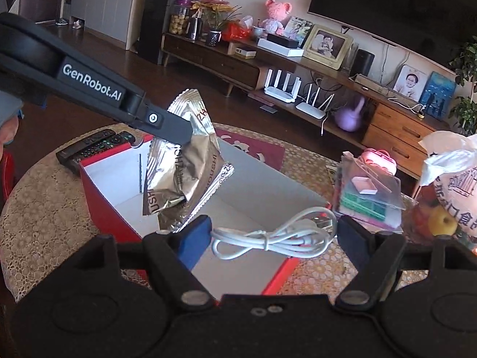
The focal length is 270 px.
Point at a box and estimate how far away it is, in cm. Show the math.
Position in the image: (291, 53)
Opposite edges: (257, 42), (302, 55)
Size in the image = √((302 - 257)² + (55 - 42)²) = 47 px
True size ≈ 33.7 cm
Depth = focal length × true size / size in the image = 270 × 33.7 / 47 = 193.6 cm
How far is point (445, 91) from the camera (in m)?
1.542
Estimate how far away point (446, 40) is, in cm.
137.4
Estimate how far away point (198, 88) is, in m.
2.148
